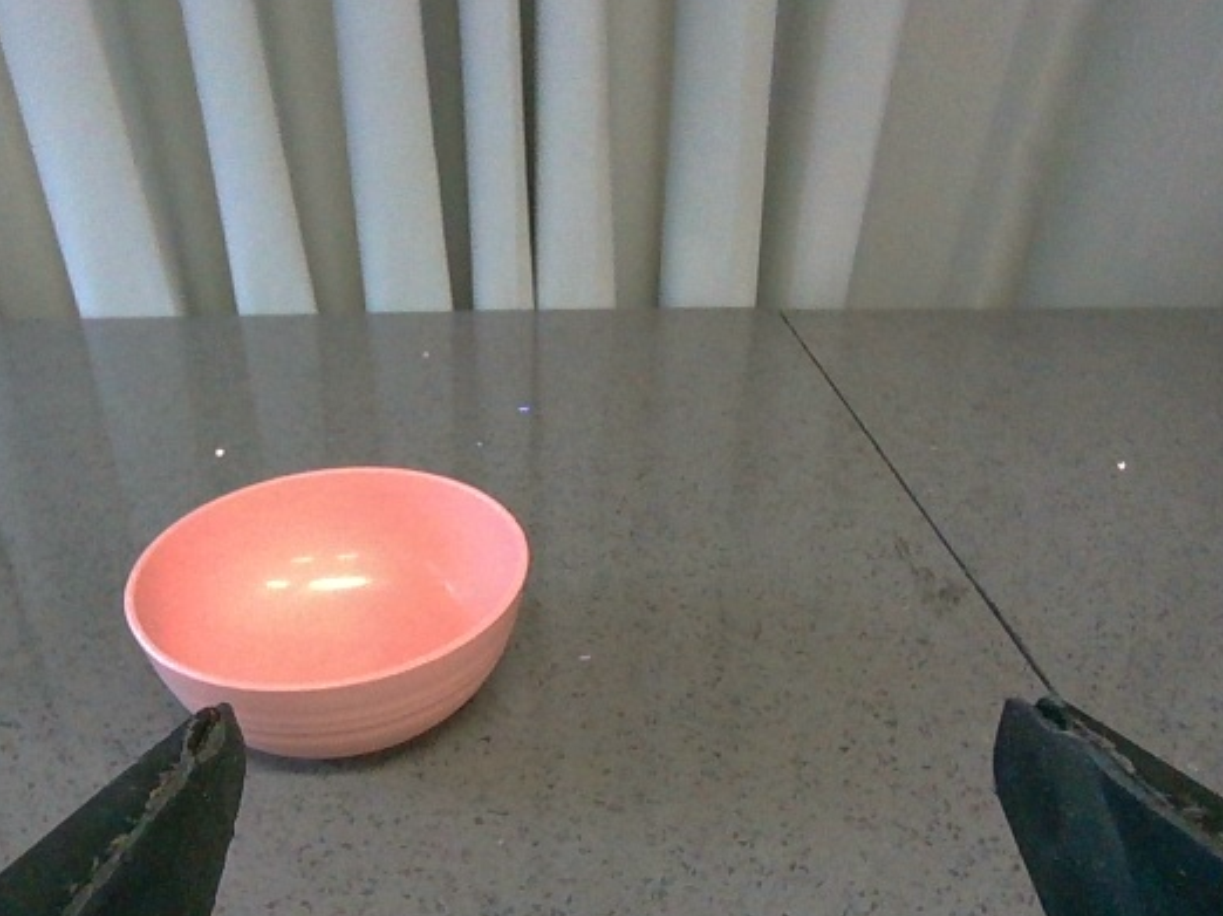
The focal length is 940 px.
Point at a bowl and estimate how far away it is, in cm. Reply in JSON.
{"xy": [331, 610], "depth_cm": 38.0}
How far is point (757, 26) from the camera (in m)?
0.61
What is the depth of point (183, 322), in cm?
69.9
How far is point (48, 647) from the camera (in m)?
0.37
